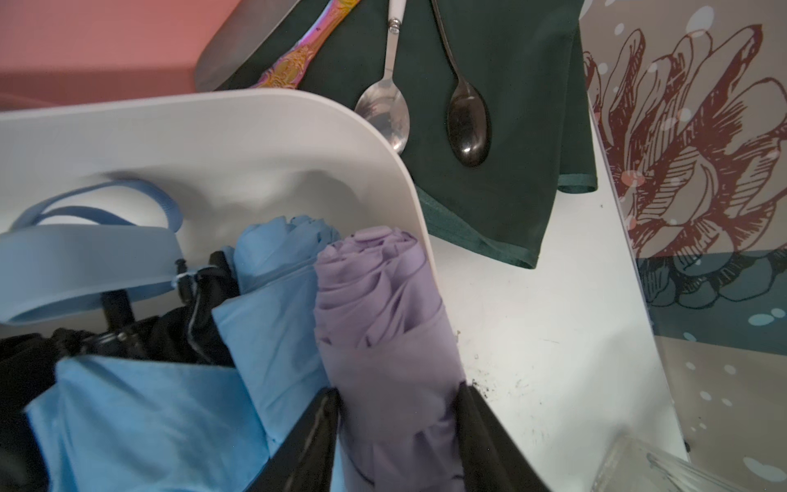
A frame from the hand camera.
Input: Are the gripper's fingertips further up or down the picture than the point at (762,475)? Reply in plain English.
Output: The gripper's fingertips are further up in the picture.
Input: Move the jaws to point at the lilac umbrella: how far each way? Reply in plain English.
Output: Correction is 0.3 cm to the left and 2.4 cm up.
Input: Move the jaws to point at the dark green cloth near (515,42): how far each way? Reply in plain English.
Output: Correction is 9.2 cm to the right and 12.3 cm up.
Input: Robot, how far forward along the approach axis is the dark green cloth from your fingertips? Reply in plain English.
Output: The dark green cloth is 19.8 cm ahead.
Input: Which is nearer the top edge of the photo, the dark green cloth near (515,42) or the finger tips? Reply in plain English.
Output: The dark green cloth near (515,42) is closer to the top edge than the finger tips.
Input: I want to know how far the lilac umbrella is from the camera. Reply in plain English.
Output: 8.5 cm.
